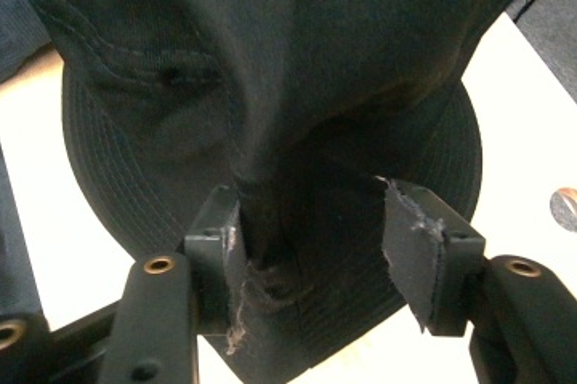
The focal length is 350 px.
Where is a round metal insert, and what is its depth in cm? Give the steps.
Position in the image: (572, 210)
Opposite edges: (572, 189), (572, 231)
Apparent size = 231 − 189 = 42 px
Real size ≈ 4.6 cm
Depth = focal length × real size / apparent size = 350 × 4.6 / 42 = 38.3 cm
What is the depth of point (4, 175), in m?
0.38
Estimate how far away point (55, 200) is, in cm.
34.0
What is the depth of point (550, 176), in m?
0.38
